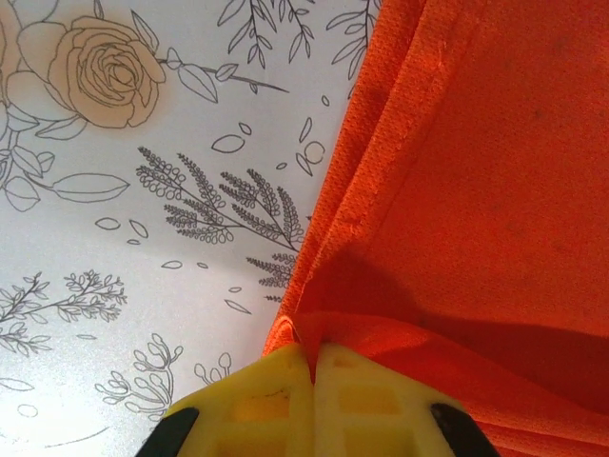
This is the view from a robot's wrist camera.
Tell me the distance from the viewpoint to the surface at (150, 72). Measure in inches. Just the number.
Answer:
3.7
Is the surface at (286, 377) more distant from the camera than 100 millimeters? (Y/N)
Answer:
N
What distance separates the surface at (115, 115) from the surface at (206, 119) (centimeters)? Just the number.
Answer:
2.4
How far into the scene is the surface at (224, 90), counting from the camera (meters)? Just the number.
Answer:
0.097
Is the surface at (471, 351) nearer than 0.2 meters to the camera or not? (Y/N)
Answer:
Y
